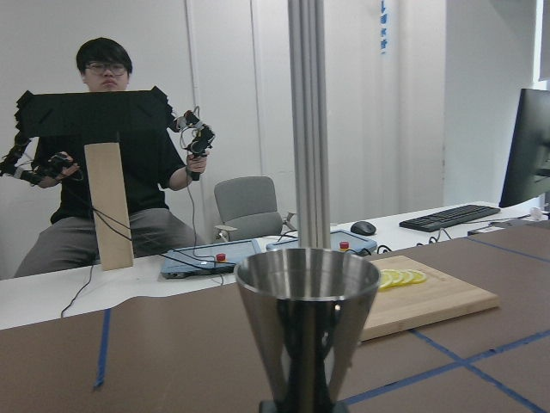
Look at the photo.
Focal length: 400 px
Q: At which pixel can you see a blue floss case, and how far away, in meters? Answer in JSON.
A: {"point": null, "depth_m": null}
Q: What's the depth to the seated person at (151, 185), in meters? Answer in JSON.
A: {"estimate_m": 1.7}
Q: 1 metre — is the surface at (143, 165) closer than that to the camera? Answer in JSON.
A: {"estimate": false}
